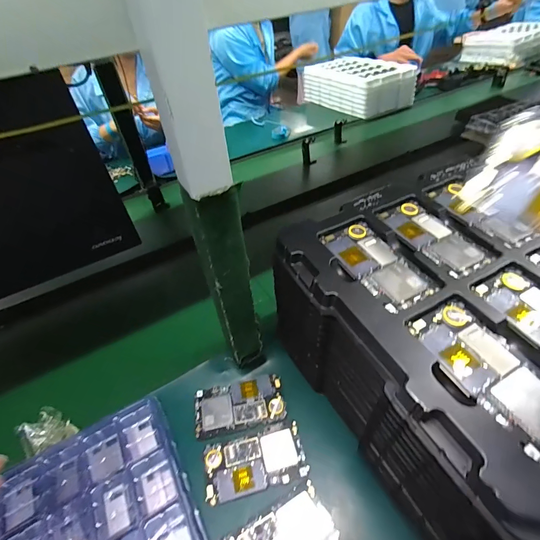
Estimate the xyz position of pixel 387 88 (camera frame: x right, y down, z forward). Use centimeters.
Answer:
(42.3, -65.4, 114.7)

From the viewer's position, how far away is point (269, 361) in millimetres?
491

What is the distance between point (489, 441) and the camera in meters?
0.223

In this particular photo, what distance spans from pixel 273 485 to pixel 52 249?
71.0 cm

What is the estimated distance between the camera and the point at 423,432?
24.2cm

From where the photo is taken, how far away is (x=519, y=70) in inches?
55.56

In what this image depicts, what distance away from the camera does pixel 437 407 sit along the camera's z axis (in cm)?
23.7

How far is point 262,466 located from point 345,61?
157.0 cm

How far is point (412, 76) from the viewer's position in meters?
1.174

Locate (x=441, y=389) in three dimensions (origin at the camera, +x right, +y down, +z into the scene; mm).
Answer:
(134, 93, 249)

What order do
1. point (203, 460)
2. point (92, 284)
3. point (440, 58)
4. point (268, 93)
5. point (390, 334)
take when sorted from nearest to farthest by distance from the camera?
point (390, 334) → point (203, 460) → point (92, 284) → point (268, 93) → point (440, 58)

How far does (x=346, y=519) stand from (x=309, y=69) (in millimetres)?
1522

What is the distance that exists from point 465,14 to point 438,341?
2.087m

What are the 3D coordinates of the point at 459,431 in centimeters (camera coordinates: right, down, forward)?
(13.5, 11.5, 22.7)

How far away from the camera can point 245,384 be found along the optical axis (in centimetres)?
46.6

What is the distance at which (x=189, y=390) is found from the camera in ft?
1.522

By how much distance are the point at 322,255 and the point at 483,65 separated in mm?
1722

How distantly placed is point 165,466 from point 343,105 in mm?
1327

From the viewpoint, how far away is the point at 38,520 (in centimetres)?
35.9

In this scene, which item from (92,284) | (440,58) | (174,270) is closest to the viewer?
(92,284)

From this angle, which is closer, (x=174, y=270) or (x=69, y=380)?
(x=69, y=380)

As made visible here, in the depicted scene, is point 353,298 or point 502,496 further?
point 353,298

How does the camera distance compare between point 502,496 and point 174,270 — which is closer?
point 502,496
